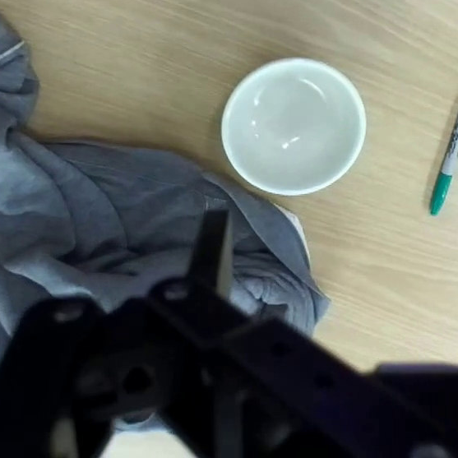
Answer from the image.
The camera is 22.2 inches above the table.
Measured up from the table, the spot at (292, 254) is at 1.3 inches.
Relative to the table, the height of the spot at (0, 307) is 3.3 inches.
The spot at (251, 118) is 1.0 inches above the table.
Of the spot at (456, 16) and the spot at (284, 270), the spot at (284, 270) is higher.
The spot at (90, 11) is 0.0 inches above the table.
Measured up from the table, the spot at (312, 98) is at 0.6 inches.
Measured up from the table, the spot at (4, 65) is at 0.8 inches.
